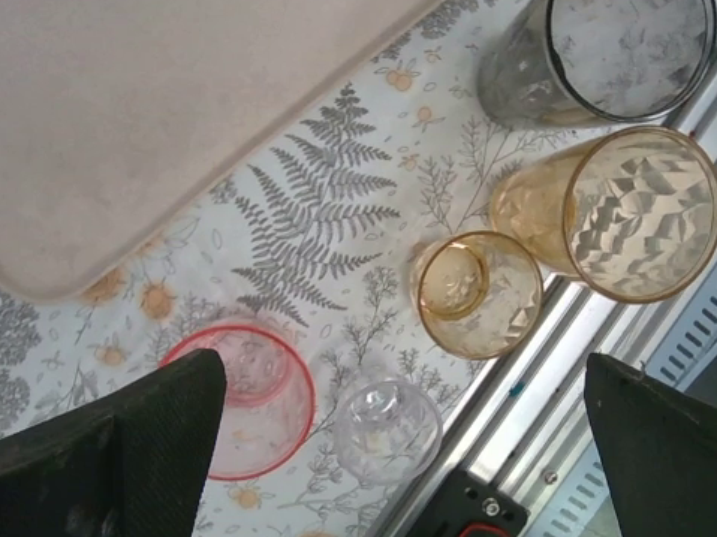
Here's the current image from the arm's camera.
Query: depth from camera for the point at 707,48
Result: It's roughly 260 mm from the lens.
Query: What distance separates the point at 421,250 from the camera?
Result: Depth: 397 mm.
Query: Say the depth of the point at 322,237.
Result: Looks like 389 mm.
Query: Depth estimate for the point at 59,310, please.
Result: I'd estimate 376 mm.
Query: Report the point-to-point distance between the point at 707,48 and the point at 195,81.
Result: Looks like 280 mm.
